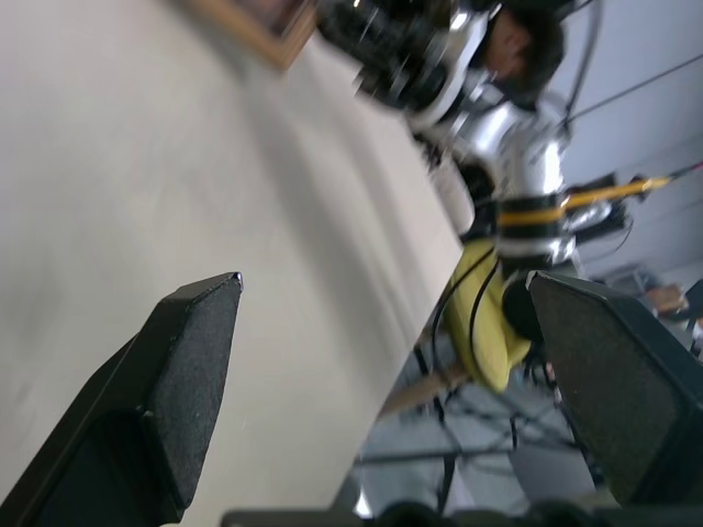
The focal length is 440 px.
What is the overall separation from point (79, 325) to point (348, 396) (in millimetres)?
179

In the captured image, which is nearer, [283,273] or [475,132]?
[283,273]

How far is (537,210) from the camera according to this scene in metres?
0.373

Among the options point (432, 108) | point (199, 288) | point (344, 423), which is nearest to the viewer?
point (199, 288)

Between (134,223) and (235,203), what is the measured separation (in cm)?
7.9

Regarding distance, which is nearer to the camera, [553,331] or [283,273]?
[553,331]

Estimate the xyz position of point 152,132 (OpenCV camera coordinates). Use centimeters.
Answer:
(-10.9, -7.3, 23.6)

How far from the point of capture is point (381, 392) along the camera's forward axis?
33.2 centimetres

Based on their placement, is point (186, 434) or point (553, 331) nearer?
point (186, 434)

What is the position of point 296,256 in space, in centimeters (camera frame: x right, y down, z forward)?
(-3.9, -0.6, 30.9)

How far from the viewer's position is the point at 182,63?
11.14 inches

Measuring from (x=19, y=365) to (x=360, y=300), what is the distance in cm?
25.2

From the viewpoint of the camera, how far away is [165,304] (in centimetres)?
7.9

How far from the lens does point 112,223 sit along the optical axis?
0.632 ft

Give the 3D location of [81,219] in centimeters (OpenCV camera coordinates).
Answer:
(-11.3, -2.0, 18.0)

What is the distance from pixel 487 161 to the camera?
38.7cm

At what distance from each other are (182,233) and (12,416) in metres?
0.115

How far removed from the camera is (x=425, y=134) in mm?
369

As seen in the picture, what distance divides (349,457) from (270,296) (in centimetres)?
11.1

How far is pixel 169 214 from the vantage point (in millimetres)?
224

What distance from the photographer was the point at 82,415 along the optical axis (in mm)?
59

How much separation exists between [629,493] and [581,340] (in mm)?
27

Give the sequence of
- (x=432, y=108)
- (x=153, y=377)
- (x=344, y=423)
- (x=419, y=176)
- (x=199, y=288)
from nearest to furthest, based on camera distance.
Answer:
(x=153, y=377) < (x=199, y=288) < (x=344, y=423) < (x=432, y=108) < (x=419, y=176)
